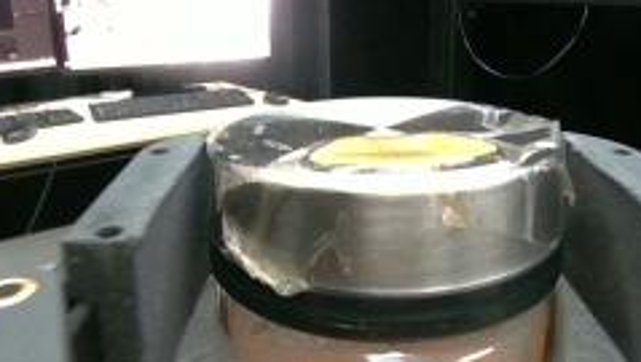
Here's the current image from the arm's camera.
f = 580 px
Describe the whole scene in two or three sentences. A round, silver metallic object with clear film over its top and a black band around it sits between dark gripper parts. There is an orange-yellow oval patch on its top. Behind it on the left is a pale desk with keyboards and a bright screen, and the background on the right is dark.
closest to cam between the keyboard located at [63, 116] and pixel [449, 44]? Pixel [449, 44]
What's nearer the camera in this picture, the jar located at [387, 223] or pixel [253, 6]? The jar located at [387, 223]
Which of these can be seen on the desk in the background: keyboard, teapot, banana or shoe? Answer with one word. Keyboard
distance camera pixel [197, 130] Approximately 167 cm
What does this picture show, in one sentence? It shows a close view of a shiny, film-covered cylindrical object between dark gripper parts, with a computer desk in the background.
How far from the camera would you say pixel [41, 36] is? Approximately 192 cm
